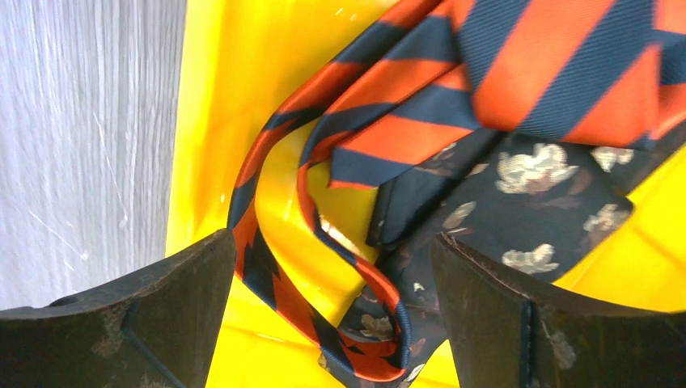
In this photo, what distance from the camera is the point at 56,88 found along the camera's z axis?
0.193 metres

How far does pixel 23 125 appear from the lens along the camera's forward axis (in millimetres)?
205

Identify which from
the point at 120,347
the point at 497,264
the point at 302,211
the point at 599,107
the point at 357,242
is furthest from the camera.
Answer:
the point at 357,242

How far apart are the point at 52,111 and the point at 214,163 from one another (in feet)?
0.357

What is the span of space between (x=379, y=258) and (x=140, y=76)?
16.9cm

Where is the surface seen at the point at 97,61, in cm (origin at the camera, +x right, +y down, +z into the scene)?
(-12.9, -7.3, 18.5)

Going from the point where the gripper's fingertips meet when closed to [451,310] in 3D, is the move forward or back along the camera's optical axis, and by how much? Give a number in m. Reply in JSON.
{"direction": "back", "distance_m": 0.027}

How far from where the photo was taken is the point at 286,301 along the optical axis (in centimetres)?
20.1

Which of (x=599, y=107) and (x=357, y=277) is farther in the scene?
(x=357, y=277)

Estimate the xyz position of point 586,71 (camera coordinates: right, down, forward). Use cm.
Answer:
(9.3, -4.8, 13.0)

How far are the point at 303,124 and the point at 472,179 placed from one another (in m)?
0.088

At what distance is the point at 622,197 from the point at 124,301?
0.661 ft

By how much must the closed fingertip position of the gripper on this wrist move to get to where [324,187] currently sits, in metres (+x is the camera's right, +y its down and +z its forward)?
(-0.005, -0.024, 0.051)

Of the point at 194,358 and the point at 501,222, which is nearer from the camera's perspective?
the point at 194,358

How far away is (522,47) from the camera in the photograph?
5.29 inches

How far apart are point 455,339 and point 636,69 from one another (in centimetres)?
11.4

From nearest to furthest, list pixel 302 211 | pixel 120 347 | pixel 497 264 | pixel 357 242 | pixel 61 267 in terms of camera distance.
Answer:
pixel 120 347, pixel 497 264, pixel 302 211, pixel 357 242, pixel 61 267

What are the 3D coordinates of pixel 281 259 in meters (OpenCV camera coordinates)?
(-0.037, 0.040, 0.227)

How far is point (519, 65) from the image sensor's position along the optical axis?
5.41 inches

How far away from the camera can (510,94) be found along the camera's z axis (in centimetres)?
14.4

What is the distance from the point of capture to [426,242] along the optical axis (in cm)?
19.3

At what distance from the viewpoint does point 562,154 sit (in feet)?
0.523

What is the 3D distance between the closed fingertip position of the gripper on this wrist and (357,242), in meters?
0.069

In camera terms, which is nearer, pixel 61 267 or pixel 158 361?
pixel 158 361

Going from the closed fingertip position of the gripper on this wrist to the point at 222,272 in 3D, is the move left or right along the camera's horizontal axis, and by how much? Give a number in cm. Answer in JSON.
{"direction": "left", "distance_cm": 4.1}

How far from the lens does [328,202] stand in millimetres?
205

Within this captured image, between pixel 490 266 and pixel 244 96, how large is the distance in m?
0.137
